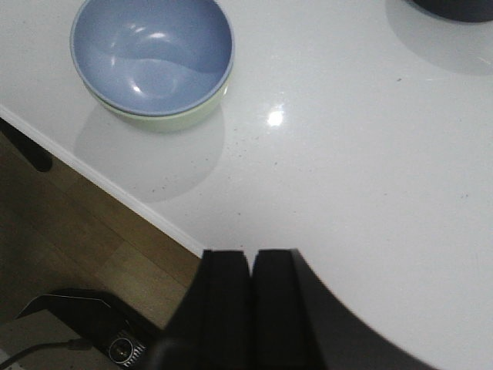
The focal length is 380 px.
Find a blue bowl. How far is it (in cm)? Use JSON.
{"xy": [155, 58], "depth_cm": 37.6}
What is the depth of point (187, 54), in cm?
37.8
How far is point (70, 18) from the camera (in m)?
0.422
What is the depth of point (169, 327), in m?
0.078
